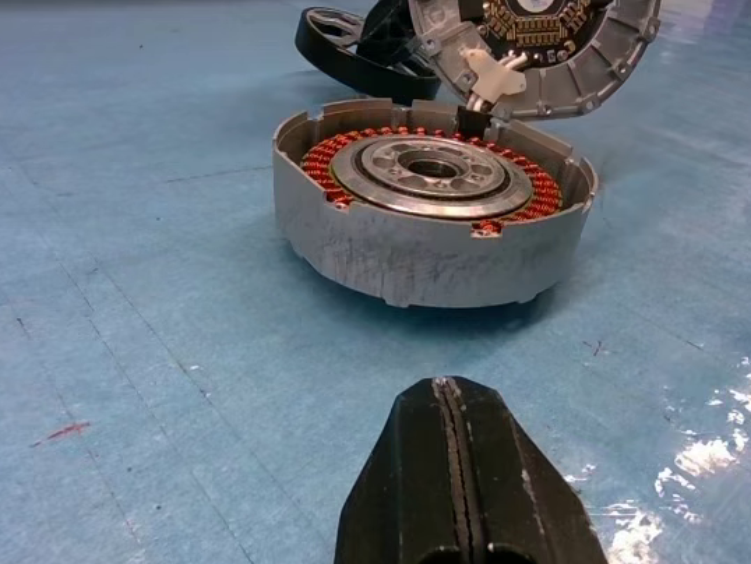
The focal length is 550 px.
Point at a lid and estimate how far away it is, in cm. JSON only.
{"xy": [522, 49], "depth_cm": 19.7}
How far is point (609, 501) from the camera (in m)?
0.11
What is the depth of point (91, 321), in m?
0.14
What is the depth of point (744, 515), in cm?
11.2
